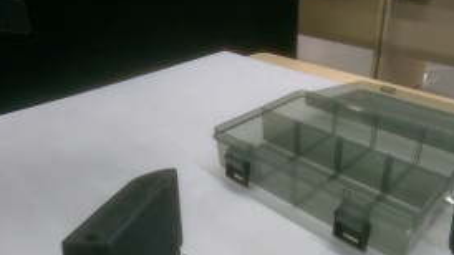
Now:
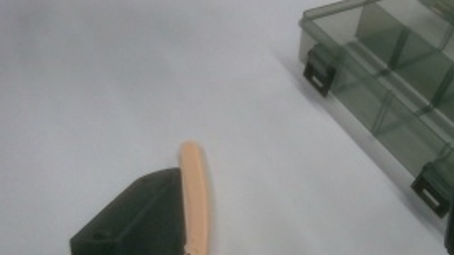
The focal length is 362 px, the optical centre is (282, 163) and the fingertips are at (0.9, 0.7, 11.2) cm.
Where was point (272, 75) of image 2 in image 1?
[200, 182]
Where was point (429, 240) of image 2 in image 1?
out of view
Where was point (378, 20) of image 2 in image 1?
[278, 123]
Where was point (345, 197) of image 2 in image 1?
out of view
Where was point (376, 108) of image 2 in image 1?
[289, 182]
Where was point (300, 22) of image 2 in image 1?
[214, 135]
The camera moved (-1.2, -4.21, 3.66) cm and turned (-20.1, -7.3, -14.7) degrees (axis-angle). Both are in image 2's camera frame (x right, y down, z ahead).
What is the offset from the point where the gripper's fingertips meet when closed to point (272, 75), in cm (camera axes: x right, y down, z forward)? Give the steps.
Match in image 1: (200, 182)
Lens distortion: small
Without the rotation = (200, 182) rotated by (20.1, 7.3, 14.7) degrees = (259, 37)
Disparity in y = 37 - 75 = -38 px
Pixels from centre = 37 - 163 = -126 px
Depth = (focal length · move down - pixels from centre · move ahead) / disparity = (362 · (-4.21) - (-126) · 3.66) / (-38) = (-1524.02 - (-461.16)) / (-38) = -1062.86 / (-38) = 28.0 cm
Right of the camera = (x - centre x) · depth / focal length = (272 - 282) · 28.0 / 362 = -0.8 cm
Down from the camera = (y - centre y) · depth / focal length = (75 - 163) · 28.0 / 362 = -6.8 cm
Offset = (right, down, depth) - fingertips = (-0.8, -6.8, 28.0) - (0.9, 0.7, 11.2) = (-1.7, -7.5, 16.8) cm
If I closed now, would that point be between the fingertips? no
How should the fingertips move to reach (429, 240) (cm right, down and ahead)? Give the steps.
Match in image 1: out of view, so can't triangulate
Estimated depth ≈ 20.9 cm
Right of the camera = (x - centre x) · depth / focal length = (429 - 282) · 20.9 / 362 = 8.5 cm
Down from the camera = (y - centre y) · depth / focal length = (240 - 163) · 20.9 / 362 = 4.4 cm
Offset = (right, down, depth) - fingertips = (8.5, 4.4, 20.9) - (0.9, 0.7, 11.2) = (7.6, 3.7, 9.7) cm
If I closed now, would that point be between the fingertips? no
